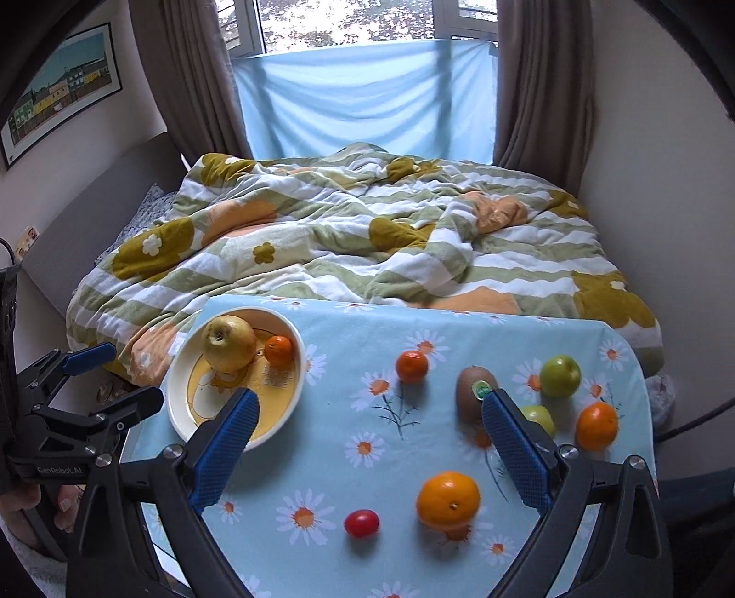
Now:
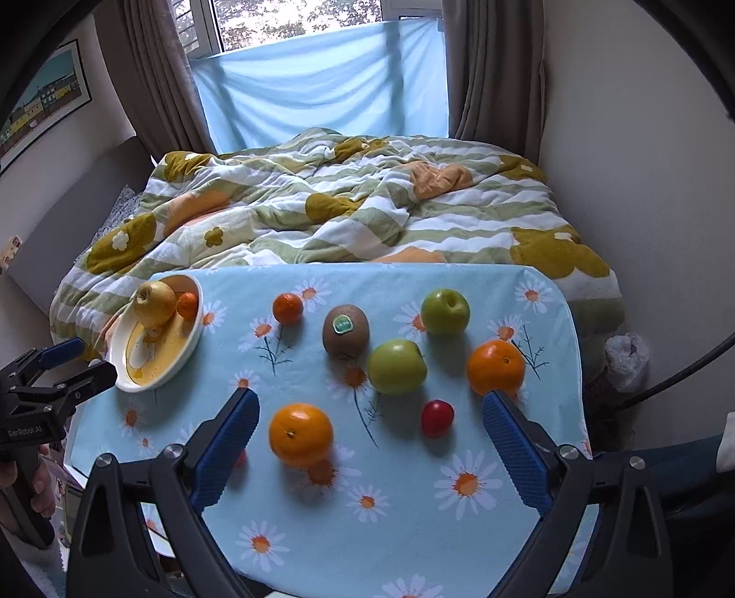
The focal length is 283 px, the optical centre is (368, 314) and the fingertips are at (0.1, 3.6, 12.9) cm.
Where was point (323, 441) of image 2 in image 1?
[476, 506]
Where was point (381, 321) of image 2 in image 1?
[502, 381]
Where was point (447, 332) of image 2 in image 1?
[561, 395]
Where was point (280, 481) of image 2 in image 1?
[415, 542]
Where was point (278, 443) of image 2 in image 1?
[433, 513]
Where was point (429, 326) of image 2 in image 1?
[548, 389]
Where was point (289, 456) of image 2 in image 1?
[440, 522]
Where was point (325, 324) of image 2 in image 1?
[459, 387]
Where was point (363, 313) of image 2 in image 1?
[492, 376]
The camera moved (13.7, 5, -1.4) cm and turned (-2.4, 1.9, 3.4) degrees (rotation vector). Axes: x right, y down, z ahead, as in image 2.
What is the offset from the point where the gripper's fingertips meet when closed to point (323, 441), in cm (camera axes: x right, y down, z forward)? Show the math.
Same point in image 1: (476, 506)
Lens distortion: too large to triangulate
Depth ~ 21.7 cm
Right of the camera ~ -3.8 cm
Down from the camera ~ 10.5 cm
Offset = (right, down, depth) - fingertips = (-3.8, 10.5, 21.7) - (0.1, 3.6, 12.9) = (-3.9, 6.9, 8.8) cm
Is that point where the fingertips would close? no
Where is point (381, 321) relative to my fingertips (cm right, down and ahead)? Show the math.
Same point in image 1: (502, 381)
Lens distortion: too large to triangulate
Depth ~ 32.5 cm
Right of the camera = (x - centre x) * depth / focal length = (381 - 368) * 32.5 / 283 = 1.5 cm
Down from the camera = (y - centre y) * depth / focal length = (321 - 314) * 32.5 / 283 = 0.8 cm
Offset = (right, down, depth) - fingertips = (1.5, 0.8, 32.5) - (0.1, 3.6, 12.9) = (1.4, -2.8, 19.6) cm
Is that point where the fingertips would close? no
